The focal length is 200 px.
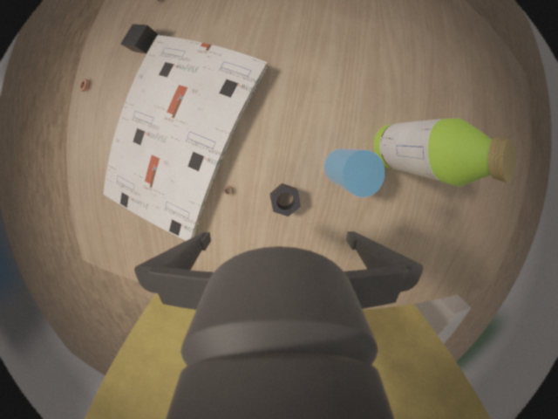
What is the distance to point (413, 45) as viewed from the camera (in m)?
0.169

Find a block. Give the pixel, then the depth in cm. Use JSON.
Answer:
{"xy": [141, 40], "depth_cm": 13.8}

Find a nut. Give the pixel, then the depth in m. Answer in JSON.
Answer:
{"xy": [289, 207], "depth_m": 0.228}

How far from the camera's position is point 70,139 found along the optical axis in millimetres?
187

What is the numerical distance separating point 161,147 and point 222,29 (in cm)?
16.9

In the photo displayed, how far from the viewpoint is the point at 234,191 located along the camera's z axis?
23.0 centimetres

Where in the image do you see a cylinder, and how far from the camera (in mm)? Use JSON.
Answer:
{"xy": [355, 171], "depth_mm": 163}

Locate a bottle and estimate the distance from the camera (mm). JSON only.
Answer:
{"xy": [445, 151], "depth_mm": 105}

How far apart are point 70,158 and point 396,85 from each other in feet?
1.756

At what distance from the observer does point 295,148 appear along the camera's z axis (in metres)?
0.218

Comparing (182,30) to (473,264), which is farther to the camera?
(473,264)

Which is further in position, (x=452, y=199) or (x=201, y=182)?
(x=452, y=199)

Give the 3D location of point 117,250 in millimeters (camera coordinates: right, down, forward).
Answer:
(-279, 71, 252)

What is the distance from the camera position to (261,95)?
0.647 ft

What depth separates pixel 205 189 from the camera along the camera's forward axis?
0.211 metres

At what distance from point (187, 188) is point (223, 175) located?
4.6 cm

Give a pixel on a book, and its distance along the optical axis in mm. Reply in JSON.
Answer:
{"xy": [178, 130], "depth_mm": 189}

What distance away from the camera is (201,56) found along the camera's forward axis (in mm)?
163

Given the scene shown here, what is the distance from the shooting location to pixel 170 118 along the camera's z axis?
7.22 inches

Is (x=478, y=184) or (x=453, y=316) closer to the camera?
(x=478, y=184)

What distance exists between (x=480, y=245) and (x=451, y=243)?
0.499 feet

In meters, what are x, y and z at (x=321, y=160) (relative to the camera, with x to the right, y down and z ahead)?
(0.050, -0.058, 0.222)
